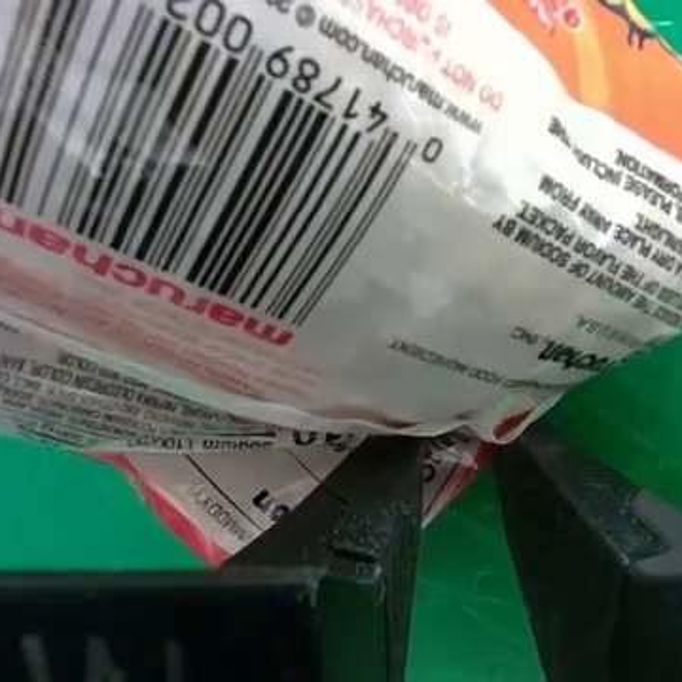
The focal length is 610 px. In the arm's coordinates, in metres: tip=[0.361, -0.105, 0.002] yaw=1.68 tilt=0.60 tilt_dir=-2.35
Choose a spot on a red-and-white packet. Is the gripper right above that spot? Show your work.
Red-and-white packet: pixel (256, 497)
Where the gripper would land: (470, 446)
Error right in the image ≈ -0.026 m
Error up in the image ≈ -0.007 m
Image right, in the arm's axes = (cos(yaw), sin(yaw)) = (cos(1.68), sin(1.68)) = (-0.109, 0.994)
Image up, in the arm's axes = (-sin(yaw), cos(yaw)) = (-0.994, -0.109)
Move = error right × image right + error up × image up = -0.026 × (-0.109, 0.994) + (-0.007) × (-0.994, -0.109) = (0.010, -0.025) m
Target = tip + move = (0.361, -0.105) + (0.010, -0.025) = (0.371, -0.130) m
Distance to move = √(0.010² + (-0.025)²) = 0.027 m
Lined up (within 0.02 m)? 0.027 ≥ 0.02, so no
